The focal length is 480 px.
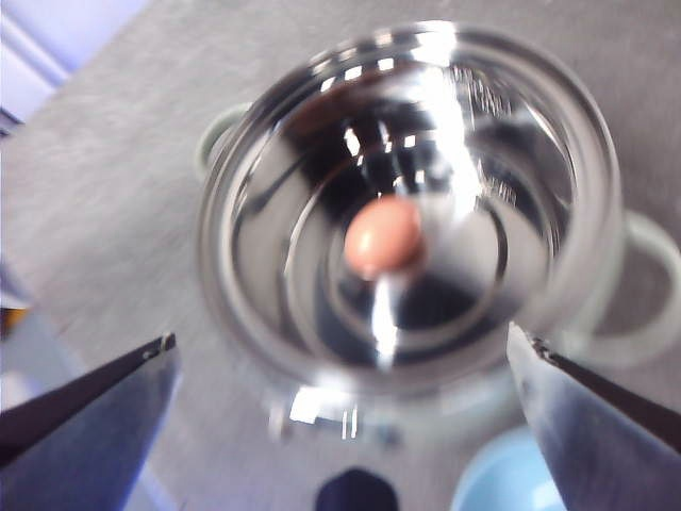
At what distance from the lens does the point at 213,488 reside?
36.3cm

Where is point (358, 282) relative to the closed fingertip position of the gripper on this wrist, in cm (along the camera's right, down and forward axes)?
(0.7, -0.4, 22.6)

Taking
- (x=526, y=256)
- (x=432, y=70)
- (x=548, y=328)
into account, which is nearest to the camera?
(x=548, y=328)

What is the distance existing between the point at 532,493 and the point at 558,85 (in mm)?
234

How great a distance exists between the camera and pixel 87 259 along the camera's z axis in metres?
0.499

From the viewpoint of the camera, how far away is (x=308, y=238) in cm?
36.5

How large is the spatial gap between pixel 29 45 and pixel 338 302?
1183 millimetres

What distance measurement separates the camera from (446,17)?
0.493 m

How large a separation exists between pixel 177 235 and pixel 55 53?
988mm

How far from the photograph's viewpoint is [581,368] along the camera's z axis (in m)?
0.111

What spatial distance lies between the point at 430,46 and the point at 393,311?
7.02 inches

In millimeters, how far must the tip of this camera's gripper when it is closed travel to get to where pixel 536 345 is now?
49

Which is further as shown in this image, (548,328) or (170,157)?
(170,157)

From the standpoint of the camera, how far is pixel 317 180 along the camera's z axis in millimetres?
361

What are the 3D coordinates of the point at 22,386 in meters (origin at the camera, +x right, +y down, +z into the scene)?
(-0.318, 0.130, 0.469)

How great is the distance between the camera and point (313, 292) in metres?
0.356

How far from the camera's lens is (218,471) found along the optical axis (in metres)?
0.367

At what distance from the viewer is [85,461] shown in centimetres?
8.8

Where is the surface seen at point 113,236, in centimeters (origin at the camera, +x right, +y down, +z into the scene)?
(-24.5, -1.8, 50.2)

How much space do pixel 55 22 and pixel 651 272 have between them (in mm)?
1301

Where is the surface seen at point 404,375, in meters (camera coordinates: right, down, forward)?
(0.027, 0.058, 0.230)

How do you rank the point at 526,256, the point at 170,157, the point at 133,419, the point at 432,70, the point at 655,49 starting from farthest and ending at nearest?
the point at 170,157 → the point at 655,49 → the point at 526,256 → the point at 432,70 → the point at 133,419

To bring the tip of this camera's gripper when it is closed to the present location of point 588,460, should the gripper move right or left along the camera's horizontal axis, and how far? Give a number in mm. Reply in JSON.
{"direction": "right", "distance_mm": 49}

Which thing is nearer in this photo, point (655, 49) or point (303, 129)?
point (303, 129)

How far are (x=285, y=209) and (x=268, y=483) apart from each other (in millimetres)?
201

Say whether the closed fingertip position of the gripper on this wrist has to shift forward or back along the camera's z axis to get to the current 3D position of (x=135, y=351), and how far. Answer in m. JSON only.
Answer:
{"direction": "back", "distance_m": 0.020}

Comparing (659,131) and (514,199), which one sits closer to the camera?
(514,199)
